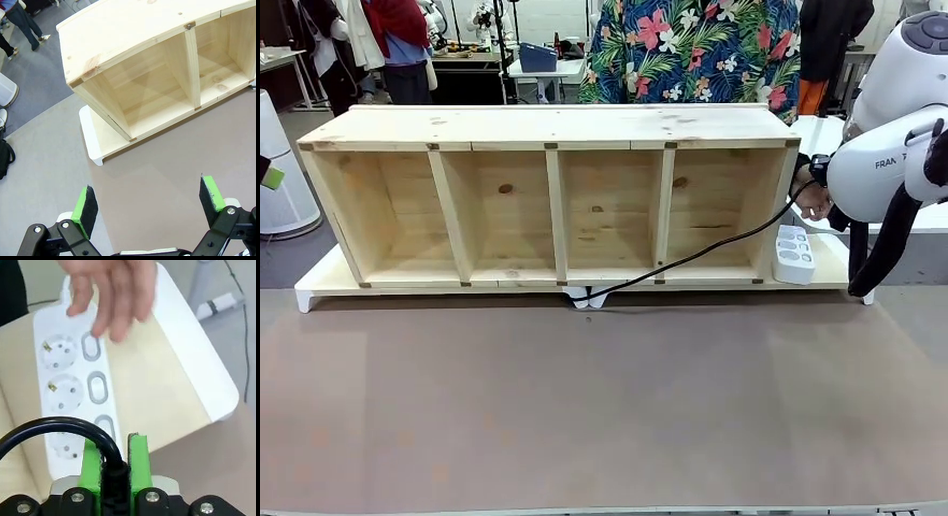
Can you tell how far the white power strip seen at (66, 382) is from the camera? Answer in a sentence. I'd estimate 36.0 cm.
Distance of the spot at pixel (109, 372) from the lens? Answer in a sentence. The spot at pixel (109, 372) sits about 36.2 cm away.
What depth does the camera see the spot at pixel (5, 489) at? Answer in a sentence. I'd say 24.9 cm.
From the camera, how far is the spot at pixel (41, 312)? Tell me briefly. Around 37.8 cm.
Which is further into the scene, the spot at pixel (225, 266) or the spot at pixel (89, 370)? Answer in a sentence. That's the spot at pixel (225, 266).
